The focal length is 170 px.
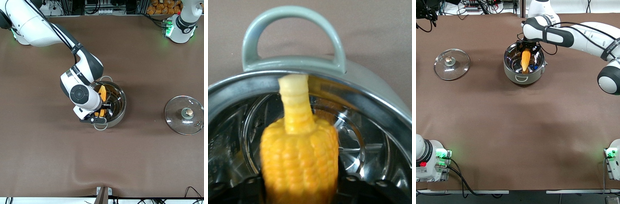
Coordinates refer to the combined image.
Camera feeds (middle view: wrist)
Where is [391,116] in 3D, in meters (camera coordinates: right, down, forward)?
(0.051, 0.009, 0.100)

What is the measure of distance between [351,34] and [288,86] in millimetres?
145

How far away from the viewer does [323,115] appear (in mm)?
168

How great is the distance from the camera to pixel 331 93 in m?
0.109

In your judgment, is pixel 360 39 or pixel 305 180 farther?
pixel 360 39

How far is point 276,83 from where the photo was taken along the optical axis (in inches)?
4.17

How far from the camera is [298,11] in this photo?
10.7 centimetres

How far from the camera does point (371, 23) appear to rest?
0.197 m

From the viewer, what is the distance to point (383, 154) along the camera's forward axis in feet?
0.569

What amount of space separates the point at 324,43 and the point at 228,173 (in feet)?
0.646

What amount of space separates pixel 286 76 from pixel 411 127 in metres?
0.080

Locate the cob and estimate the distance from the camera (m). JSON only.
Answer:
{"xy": [299, 159], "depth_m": 0.105}

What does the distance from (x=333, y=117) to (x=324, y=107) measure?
0.70 inches

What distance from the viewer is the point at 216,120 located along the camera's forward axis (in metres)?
0.145

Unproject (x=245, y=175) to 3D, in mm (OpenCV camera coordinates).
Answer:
(-81, 92, 208)

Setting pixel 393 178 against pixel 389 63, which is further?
pixel 389 63

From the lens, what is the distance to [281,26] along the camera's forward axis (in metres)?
0.221
